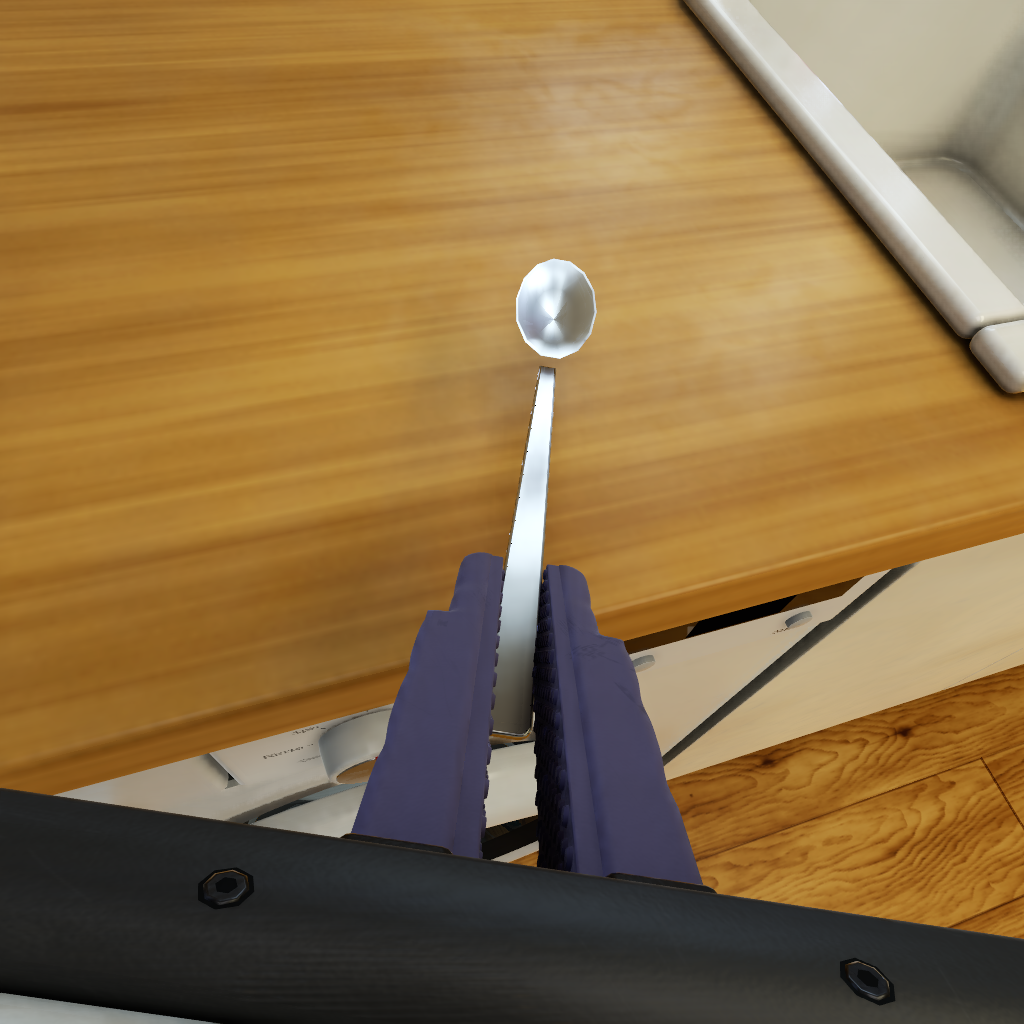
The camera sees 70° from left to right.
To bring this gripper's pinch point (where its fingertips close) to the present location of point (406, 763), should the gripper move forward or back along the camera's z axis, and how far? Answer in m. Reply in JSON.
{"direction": "back", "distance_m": 0.102}

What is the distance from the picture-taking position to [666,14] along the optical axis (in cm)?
50.0

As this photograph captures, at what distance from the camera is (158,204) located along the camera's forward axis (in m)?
0.345

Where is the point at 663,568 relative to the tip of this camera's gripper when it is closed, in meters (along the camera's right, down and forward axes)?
(0.054, -0.004, 0.065)

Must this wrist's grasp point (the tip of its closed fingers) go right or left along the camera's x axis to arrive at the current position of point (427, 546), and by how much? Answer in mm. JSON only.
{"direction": "left", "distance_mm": 32}

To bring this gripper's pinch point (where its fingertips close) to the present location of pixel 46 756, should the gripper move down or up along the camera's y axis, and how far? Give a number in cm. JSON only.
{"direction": "down", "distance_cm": 4.8}

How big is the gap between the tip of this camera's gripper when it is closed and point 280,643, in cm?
8.7

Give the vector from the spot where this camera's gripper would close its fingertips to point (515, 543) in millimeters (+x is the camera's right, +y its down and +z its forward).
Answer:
(-1, -16, 3)

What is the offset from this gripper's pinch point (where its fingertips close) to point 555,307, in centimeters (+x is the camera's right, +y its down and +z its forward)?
(1.5, -10.2, 7.1)

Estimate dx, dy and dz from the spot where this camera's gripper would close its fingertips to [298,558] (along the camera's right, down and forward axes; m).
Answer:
(-0.077, -0.008, 0.051)

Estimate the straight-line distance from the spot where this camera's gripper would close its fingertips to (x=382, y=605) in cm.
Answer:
6.5

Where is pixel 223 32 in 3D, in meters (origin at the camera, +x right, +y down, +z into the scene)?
(-0.168, -0.280, 0.428)

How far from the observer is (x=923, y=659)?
74.1 cm

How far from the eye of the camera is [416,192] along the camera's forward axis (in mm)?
371

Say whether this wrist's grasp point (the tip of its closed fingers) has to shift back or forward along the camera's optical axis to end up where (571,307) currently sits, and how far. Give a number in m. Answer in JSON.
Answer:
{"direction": "forward", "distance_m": 0.071}

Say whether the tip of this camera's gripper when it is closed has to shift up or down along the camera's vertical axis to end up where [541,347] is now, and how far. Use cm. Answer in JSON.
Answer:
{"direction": "up", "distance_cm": 8.2}

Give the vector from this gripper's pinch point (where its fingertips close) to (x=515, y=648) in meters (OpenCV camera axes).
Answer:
(-0.001, 0.011, -0.016)

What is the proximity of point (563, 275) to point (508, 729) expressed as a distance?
7.13 inches
